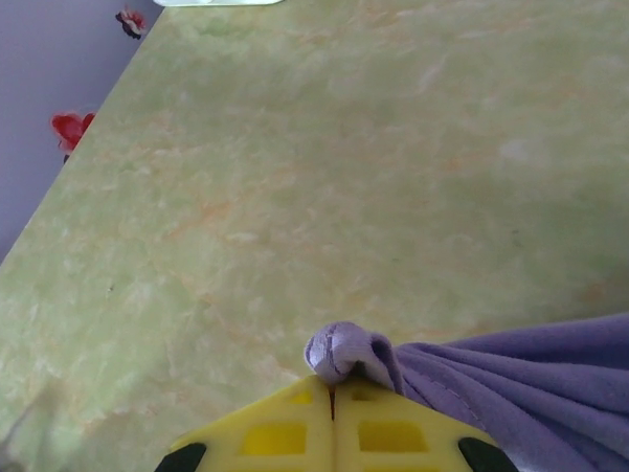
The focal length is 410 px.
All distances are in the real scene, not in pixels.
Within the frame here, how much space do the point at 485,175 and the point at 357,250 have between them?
103 millimetres

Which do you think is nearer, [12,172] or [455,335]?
[455,335]

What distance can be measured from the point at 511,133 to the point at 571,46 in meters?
0.081

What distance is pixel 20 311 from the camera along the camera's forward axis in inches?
16.73

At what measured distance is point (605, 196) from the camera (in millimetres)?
243

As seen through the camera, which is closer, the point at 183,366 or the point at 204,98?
the point at 183,366

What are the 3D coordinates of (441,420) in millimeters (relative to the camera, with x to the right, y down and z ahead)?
(22, 32, 69)

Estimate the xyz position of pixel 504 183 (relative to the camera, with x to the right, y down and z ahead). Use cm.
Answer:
(12.9, -3.5, 27.2)

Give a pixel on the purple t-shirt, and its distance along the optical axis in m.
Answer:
[531,367], 0.198 m

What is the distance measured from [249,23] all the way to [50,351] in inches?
15.45

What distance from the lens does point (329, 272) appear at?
0.300m

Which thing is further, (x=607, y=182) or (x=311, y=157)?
(x=311, y=157)

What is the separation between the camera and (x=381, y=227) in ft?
0.971

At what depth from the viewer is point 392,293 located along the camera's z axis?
274mm

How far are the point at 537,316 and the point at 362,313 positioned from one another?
0.107 meters

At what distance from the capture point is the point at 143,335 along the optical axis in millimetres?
347

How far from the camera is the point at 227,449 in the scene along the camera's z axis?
6.3 cm

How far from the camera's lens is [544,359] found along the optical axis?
206 millimetres
